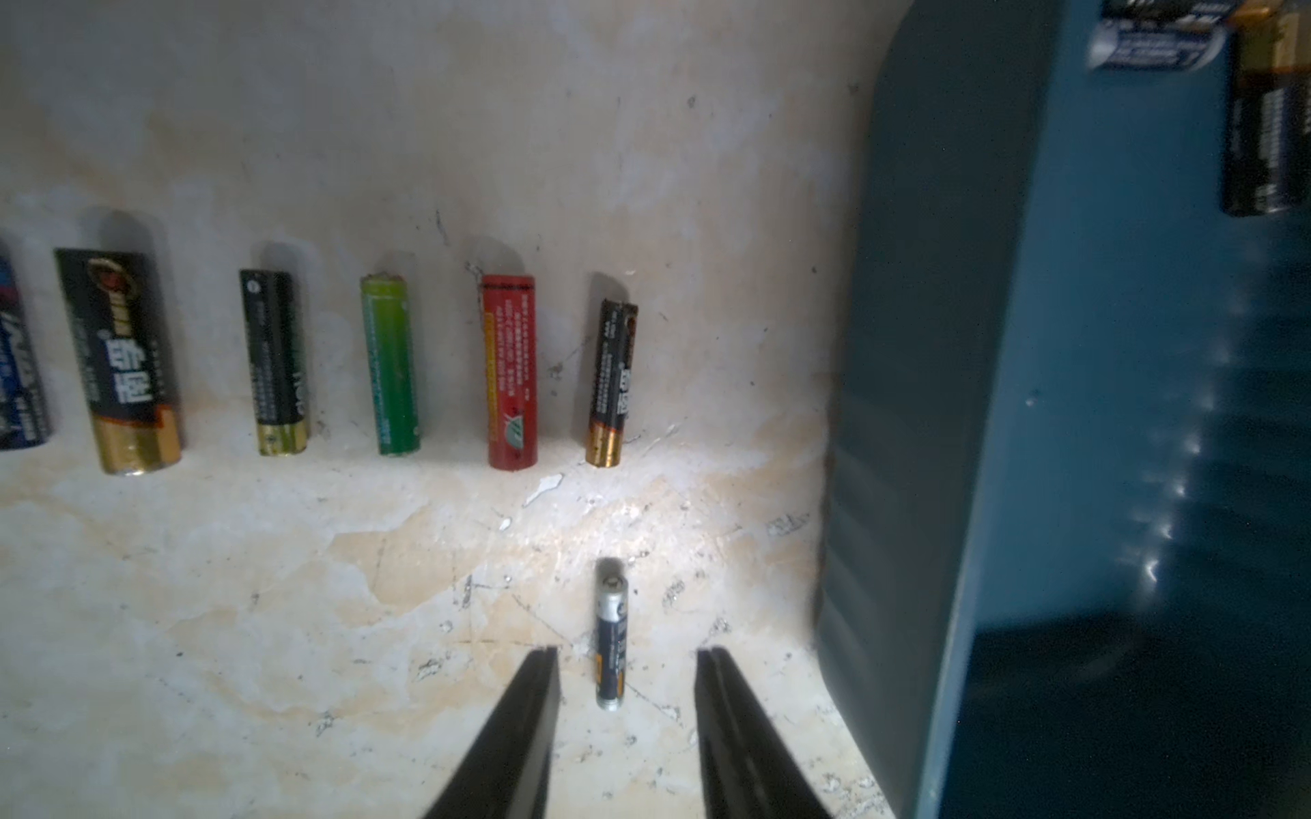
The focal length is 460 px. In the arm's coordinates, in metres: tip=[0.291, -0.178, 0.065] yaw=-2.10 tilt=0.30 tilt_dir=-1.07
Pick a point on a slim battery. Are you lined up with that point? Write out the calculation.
Slim battery: at (612, 639)
Spot straight below the gripper: (614, 544)
Offset right in the picture ≈ -0.001 m
Offset up in the picture ≈ -0.025 m
Picture right, in the arm's axes = (cos(yaw), sin(yaw)) = (cos(-2.10), sin(-2.10)) = (-0.505, -0.863)
Picture up, in the arm's axes = (-sin(yaw), cos(yaw)) = (0.863, -0.505)
Move = offset right × picture right + offset up × picture up = -0.001 × (-0.505, -0.863) + (-0.025) × (0.863, -0.505) = (-0.021, 0.013) m
Target = tip + move = (0.291, -0.178) + (-0.021, 0.013) = (0.270, -0.165) m
Length of the move = √((-0.021)² + 0.013²) = 0.025 m
Lined up (within 0.02 m)? 0.025 ≥ 0.02, so no
